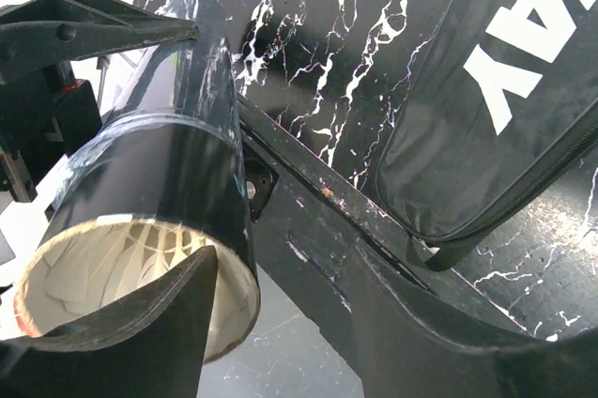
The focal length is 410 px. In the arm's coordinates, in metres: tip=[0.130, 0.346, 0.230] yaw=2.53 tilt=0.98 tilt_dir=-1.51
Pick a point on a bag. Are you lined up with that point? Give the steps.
Bag: pixel (555, 53)
Where the gripper would land if it went straight down: (281, 256)
Offset right in the image ~ 0.043 m
Offset up in the image ~ 0.096 m
Image right, in the arm's axes = (cos(yaw), sin(yaw)) = (cos(2.53), sin(2.53)) = (-0.819, 0.574)
Image up, in the arm's axes = (-sin(yaw), cos(yaw)) = (-0.574, -0.819)
Move = offset right * image right + offset up * image up = 0.043 * (-0.819, 0.574) + 0.096 * (-0.574, -0.819) = (-0.090, -0.054) m
Goal = tip + move = (0.130, 0.346) + (-0.090, -0.054) = (0.040, 0.292) m
Length of the move = sqrt((-0.090)**2 + (-0.054)**2) = 0.105 m
Lined up (within 0.02 m)? 0.105 >= 0.02, so no
